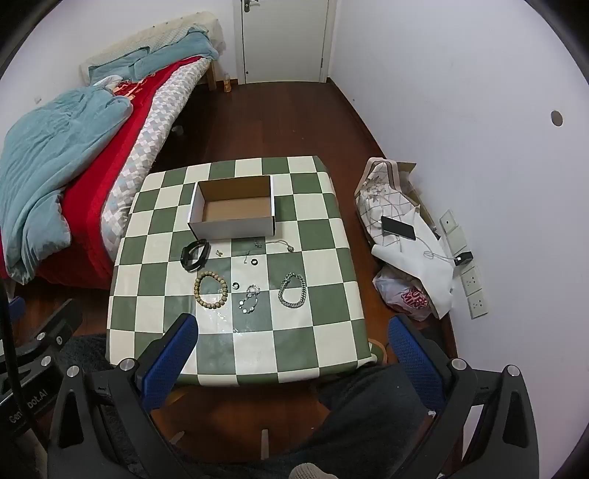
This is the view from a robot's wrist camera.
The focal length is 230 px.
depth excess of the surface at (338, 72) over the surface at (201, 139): 0.9ft.
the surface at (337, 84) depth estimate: 5.9ft.
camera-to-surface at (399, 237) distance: 2.7ft.
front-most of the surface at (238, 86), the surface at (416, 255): The surface at (416, 255).
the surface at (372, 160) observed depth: 2.8ft.
